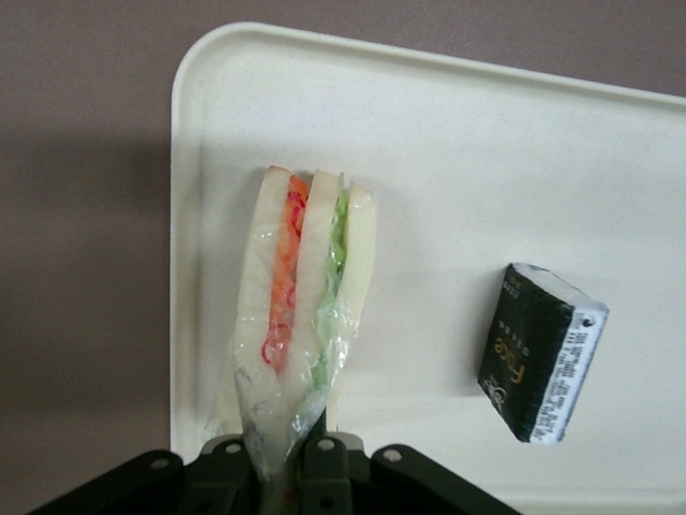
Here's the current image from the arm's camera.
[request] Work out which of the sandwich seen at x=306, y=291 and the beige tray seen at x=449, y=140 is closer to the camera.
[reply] the sandwich
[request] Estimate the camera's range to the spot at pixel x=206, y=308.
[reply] about 22cm
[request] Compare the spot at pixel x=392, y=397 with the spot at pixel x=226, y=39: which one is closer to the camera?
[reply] the spot at pixel x=226, y=39
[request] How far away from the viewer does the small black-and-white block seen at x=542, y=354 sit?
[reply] about 19cm
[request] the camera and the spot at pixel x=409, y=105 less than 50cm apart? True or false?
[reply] true
